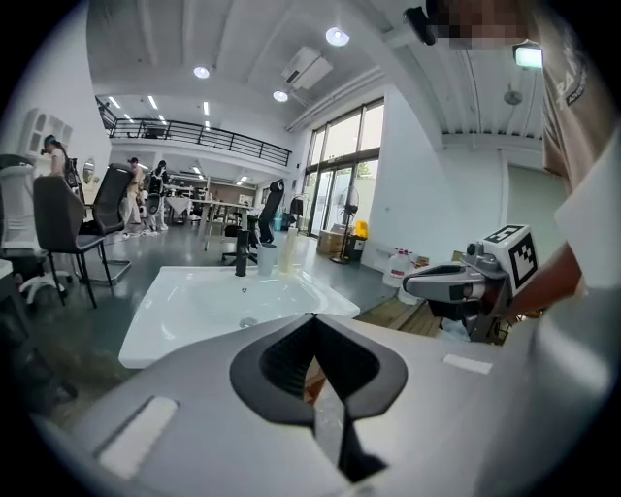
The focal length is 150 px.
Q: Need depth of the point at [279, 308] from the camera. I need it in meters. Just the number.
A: 0.412
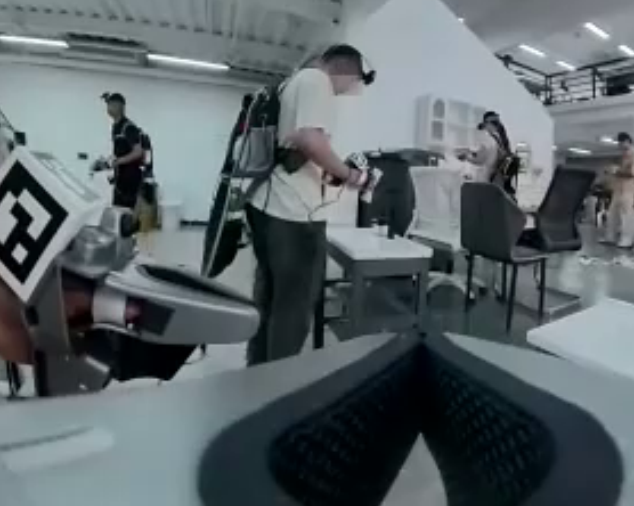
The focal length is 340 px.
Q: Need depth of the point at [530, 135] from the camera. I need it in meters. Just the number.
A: 4.328
